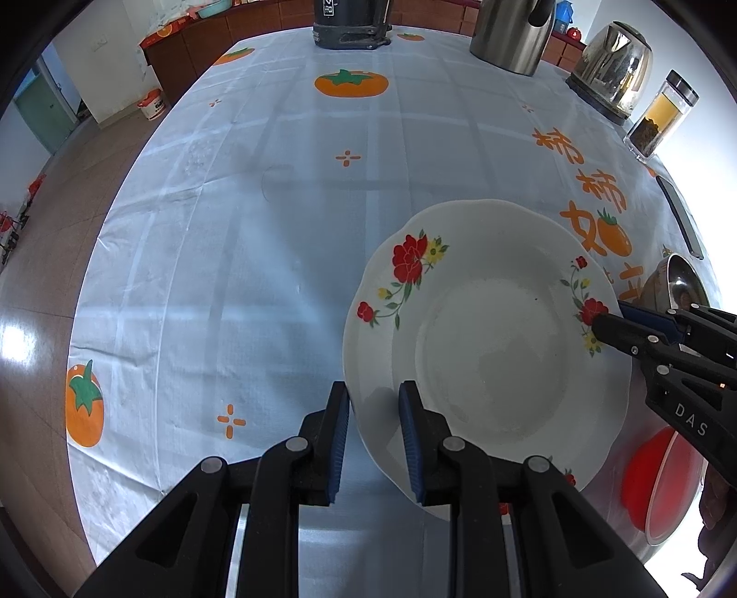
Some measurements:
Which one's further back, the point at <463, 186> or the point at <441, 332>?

Out of the point at <463, 186> and the point at <441, 332>, the one further from the camera is the point at <463, 186>.

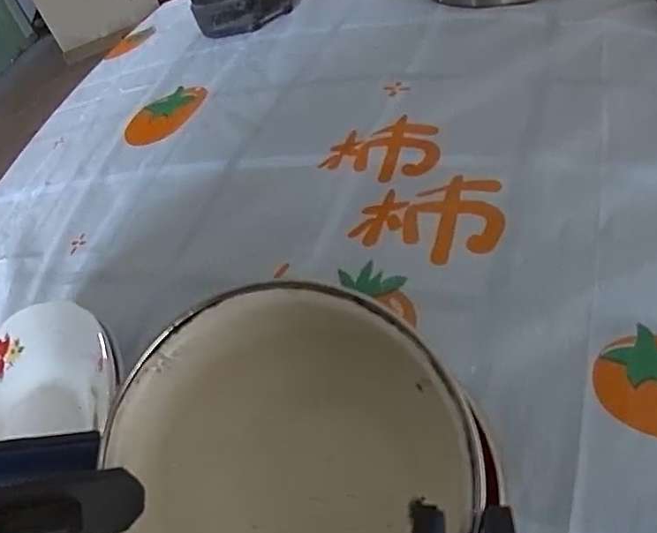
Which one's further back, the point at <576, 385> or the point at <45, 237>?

Out of the point at <576, 385> and the point at <45, 237>, the one further from the camera is the point at <45, 237>.

